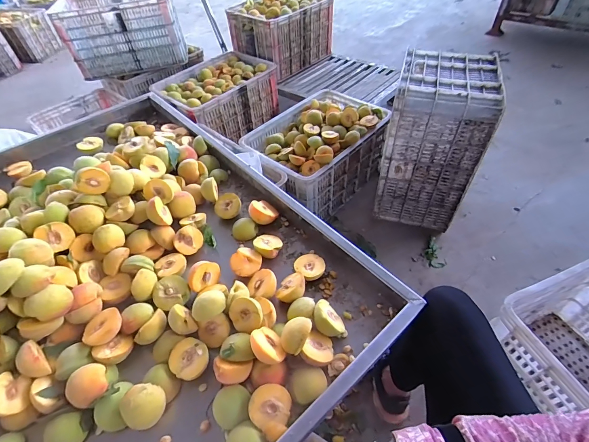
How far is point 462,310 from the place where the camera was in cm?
52.9

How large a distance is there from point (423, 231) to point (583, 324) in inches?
19.98

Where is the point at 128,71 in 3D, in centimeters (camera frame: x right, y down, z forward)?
(-81.9, -73.8, 157.7)

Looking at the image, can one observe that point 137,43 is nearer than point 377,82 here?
Yes

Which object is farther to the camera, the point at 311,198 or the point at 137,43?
the point at 137,43

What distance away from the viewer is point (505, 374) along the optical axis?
0.486 metres

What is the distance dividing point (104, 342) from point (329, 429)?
578mm

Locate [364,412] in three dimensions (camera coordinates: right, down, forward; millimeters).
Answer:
(176, 477, 798)

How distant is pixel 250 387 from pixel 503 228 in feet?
3.654

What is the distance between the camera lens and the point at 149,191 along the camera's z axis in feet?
2.318

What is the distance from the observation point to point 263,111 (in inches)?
63.65

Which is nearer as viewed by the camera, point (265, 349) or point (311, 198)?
point (265, 349)

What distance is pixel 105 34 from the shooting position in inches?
57.10

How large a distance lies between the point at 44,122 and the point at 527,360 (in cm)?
186.5

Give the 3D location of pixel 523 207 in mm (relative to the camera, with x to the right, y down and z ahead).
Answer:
(906, -55, 1268)

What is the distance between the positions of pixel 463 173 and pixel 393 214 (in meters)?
0.280

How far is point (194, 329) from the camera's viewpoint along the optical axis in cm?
55.1

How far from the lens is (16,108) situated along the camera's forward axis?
2.131 meters

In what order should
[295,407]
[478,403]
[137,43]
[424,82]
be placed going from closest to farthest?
[295,407]
[478,403]
[424,82]
[137,43]

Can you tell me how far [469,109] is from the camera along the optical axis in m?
0.847

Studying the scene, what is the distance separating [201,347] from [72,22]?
5.279 ft

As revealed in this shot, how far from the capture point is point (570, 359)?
2.833ft

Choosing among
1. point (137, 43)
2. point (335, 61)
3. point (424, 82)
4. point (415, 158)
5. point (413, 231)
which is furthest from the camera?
point (335, 61)
